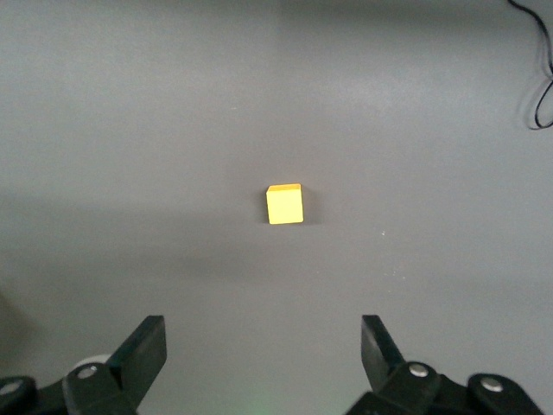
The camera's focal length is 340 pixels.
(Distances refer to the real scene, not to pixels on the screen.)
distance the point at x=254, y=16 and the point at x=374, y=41 About 17.8cm apart.
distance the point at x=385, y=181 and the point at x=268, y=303 About 28.7cm apart.
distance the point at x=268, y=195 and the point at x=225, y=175 About 9.2cm apart.
